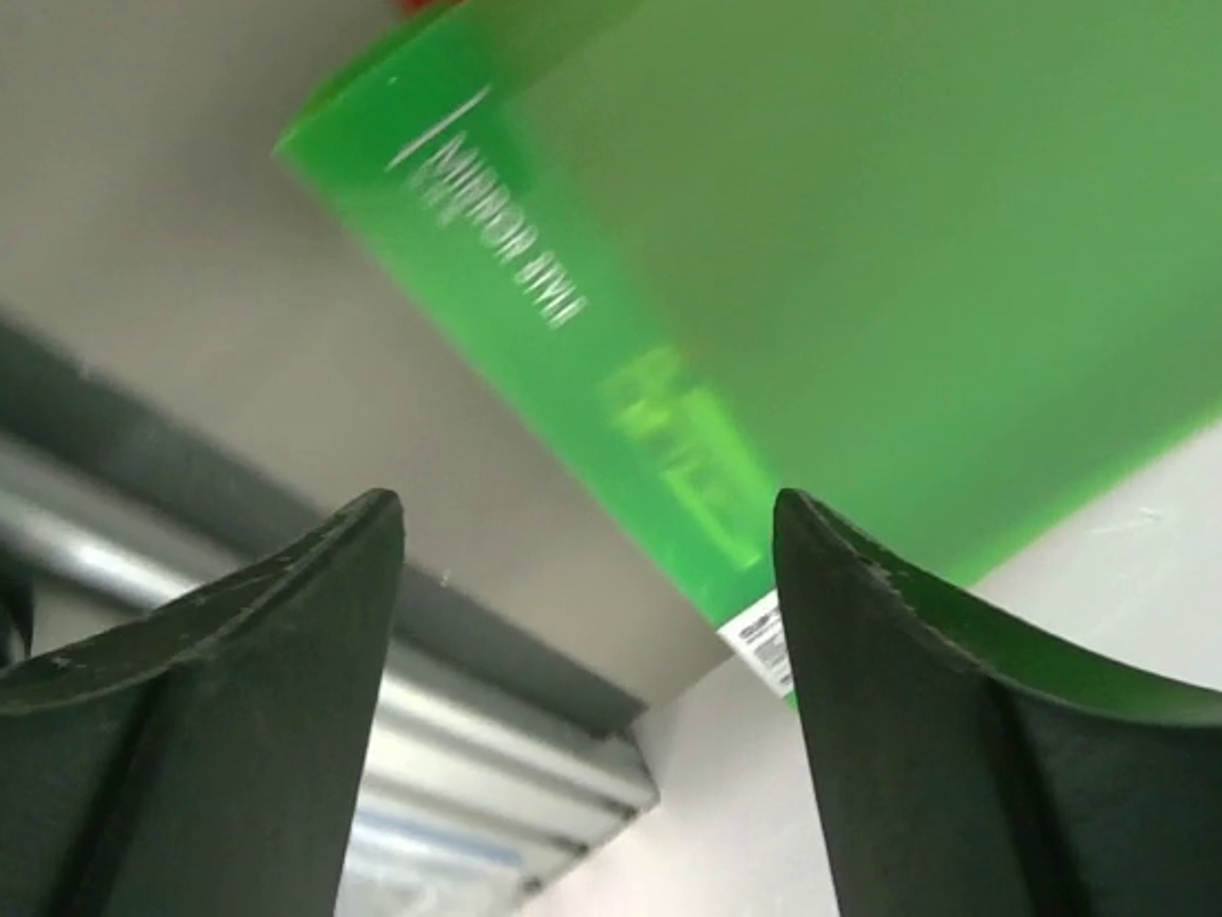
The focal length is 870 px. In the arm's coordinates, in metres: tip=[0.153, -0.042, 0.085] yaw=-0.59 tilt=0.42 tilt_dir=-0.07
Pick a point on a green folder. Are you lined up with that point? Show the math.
Green folder: at (845, 177)
Spot straight below the gripper: (482, 306)
Offset right in the image: about 0.100 m
Offset up in the image: about 0.015 m
Image right, in the arm's axes = (cos(yaw), sin(yaw)) = (cos(-0.59), sin(-0.59)) = (0.831, -0.556)
Image up, in the arm's axes = (-sin(yaw), cos(yaw)) = (0.556, 0.831)
Move = offset right * image right + offset up * image up = 0.100 * (0.831, -0.556) + 0.015 * (0.556, 0.831) = (0.091, -0.043) m
Goal = tip + move = (0.153, -0.042) + (0.091, -0.043) = (0.244, -0.085) m
Distance to move = sqrt(0.091^2 + (-0.043)^2) = 0.101 m
Lined up (within 0.02 m)? 0.101 >= 0.02, so no
